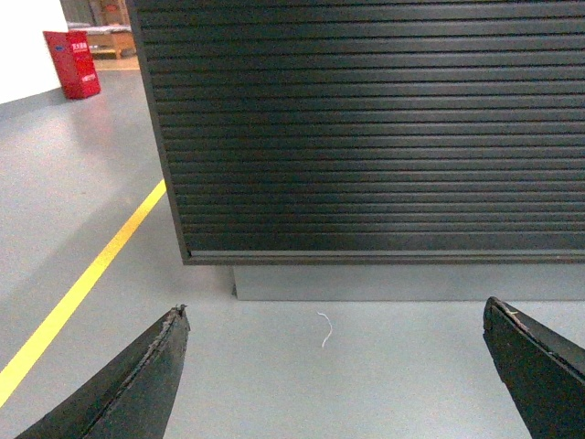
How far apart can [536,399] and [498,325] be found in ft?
0.058

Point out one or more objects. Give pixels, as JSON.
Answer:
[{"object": "red cabinet", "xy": [74, 62]}]

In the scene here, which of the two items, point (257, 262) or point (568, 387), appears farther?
point (257, 262)

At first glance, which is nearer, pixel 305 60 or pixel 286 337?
pixel 305 60

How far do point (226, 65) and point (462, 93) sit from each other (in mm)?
399

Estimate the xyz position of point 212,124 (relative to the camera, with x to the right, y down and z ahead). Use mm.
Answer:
(-159, -181, 654)

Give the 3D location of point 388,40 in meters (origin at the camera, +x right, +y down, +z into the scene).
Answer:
(0.139, -0.297, 0.582)

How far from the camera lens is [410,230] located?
0.749 metres

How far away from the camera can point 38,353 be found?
0.778 m

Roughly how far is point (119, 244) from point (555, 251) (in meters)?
1.155

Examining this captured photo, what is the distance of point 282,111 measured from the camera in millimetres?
639

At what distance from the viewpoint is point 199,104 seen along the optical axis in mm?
637

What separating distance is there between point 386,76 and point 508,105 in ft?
0.723

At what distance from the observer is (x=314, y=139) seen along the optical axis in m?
0.661

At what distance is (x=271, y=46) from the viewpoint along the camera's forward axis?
58.9cm

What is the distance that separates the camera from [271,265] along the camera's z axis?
80.4 cm

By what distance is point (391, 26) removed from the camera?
1.879 ft
